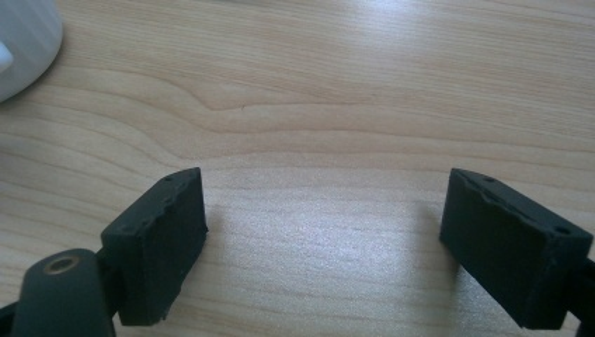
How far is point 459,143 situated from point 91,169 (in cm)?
14.5

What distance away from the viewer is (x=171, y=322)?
0.092 metres

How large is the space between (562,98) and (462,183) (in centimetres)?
9.5

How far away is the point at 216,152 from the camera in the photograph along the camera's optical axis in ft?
0.393

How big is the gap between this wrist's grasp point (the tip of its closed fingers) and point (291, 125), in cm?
3.1

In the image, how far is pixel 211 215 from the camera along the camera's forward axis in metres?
0.108

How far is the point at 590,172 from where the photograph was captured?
0.380 feet

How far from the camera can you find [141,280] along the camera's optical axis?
64 millimetres

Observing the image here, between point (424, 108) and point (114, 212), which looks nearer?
point (114, 212)

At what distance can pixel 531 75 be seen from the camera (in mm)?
139

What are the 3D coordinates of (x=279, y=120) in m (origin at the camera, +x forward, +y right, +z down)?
(0.127, -0.007, -0.020)

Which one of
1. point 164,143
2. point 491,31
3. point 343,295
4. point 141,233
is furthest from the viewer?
point 491,31

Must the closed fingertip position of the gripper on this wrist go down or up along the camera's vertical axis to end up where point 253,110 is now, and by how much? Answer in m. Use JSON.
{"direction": "up", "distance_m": 0.033}

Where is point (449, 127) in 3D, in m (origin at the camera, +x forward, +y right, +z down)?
(0.125, 0.063, -0.017)

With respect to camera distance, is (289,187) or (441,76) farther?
(441,76)

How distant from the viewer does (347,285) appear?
97 mm

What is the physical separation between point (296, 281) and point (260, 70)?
0.093 m

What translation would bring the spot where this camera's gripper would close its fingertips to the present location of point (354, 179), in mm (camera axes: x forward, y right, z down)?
(2, 13, -5)

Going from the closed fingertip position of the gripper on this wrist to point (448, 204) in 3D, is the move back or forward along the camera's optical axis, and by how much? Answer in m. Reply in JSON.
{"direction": "back", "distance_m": 0.026}

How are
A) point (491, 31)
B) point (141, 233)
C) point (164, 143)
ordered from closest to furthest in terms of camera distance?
1. point (141, 233)
2. point (164, 143)
3. point (491, 31)

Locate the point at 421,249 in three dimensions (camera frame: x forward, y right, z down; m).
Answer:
(0.102, 0.042, 0.027)

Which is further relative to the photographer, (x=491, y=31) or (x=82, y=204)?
(x=491, y=31)

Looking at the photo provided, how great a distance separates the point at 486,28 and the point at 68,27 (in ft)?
0.699

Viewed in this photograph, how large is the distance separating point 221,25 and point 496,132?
137mm

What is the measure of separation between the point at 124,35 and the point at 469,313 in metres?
0.188

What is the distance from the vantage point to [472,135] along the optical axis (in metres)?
0.123

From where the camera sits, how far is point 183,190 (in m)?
0.079
